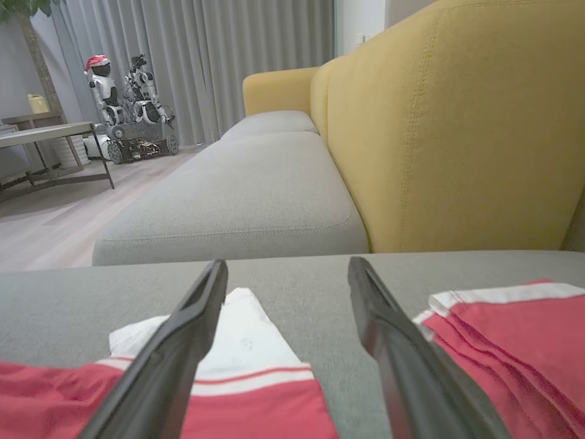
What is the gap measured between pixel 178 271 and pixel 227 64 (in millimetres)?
3581

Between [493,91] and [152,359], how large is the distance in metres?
0.492

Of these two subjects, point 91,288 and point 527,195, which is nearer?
point 91,288

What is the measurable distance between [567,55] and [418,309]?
1.290ft

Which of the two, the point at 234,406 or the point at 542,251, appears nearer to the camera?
the point at 234,406

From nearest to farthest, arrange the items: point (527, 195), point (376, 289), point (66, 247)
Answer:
1. point (376, 289)
2. point (527, 195)
3. point (66, 247)

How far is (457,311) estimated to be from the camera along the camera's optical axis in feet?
0.661

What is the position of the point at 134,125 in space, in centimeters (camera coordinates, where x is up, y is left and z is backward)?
(96.5, 162.7, -310.5)

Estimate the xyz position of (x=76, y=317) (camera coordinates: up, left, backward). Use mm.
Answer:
(-99, 217, -284)

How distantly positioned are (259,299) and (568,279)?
0.331 metres

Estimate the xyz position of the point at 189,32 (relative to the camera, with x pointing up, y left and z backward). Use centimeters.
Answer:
(200.7, 110.9, -329.9)

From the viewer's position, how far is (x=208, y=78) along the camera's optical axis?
136.74 inches

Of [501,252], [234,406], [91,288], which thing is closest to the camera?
[234,406]

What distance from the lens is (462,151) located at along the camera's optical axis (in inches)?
17.19

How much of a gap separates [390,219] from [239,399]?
0.415 meters

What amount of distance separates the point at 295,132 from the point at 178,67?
2.669 m

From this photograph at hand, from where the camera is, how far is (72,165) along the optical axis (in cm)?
284.0

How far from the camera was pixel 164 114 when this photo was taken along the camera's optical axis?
10.467 feet

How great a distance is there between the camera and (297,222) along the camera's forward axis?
56.9 cm

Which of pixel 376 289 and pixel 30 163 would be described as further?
pixel 30 163

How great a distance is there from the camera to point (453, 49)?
402mm

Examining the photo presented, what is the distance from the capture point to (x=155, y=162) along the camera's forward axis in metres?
2.914

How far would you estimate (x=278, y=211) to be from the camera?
1.946 feet
